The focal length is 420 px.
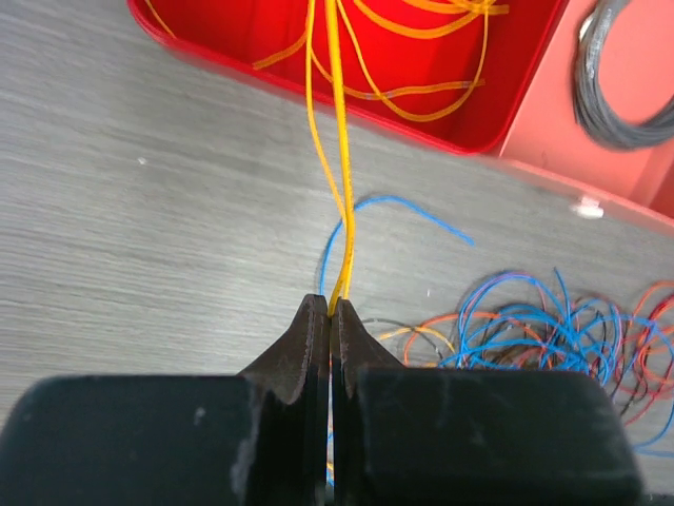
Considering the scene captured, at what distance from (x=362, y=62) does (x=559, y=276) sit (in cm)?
21.9

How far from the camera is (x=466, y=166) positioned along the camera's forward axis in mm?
274

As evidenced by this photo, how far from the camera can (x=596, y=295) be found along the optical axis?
0.337 metres

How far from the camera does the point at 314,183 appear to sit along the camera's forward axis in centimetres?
25.4

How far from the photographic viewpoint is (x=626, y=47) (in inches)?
10.72

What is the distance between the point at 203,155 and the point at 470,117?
0.512 feet

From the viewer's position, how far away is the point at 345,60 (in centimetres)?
23.4

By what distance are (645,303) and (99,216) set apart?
422 millimetres

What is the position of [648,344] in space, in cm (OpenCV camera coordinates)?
(28.0, 8.0, 36.9)

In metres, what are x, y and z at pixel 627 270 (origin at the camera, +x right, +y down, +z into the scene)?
(0.238, 0.012, 0.337)

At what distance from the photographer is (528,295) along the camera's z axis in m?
0.320

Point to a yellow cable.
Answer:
[342,158]

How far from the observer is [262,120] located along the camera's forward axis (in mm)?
236

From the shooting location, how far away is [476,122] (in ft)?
0.761

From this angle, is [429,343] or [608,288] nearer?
[429,343]

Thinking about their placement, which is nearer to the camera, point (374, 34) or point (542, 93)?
point (374, 34)

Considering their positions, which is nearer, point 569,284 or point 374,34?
point 374,34

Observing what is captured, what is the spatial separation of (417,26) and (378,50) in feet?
0.089
